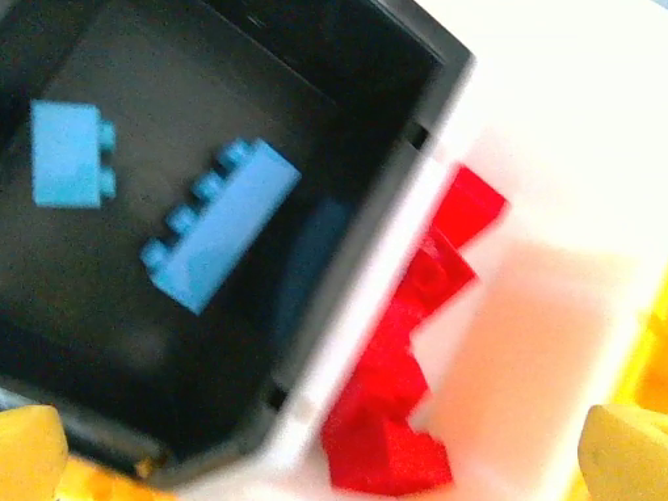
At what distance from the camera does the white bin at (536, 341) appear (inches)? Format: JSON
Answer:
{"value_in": 8.8}
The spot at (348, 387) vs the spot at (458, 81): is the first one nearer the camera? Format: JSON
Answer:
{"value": false}
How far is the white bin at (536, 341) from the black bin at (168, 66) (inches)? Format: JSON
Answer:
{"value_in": 7.4}
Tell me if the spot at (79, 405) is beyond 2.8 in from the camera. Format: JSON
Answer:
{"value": true}
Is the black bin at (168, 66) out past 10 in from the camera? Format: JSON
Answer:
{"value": false}
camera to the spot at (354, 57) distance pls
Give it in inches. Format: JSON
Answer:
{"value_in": 7.2}
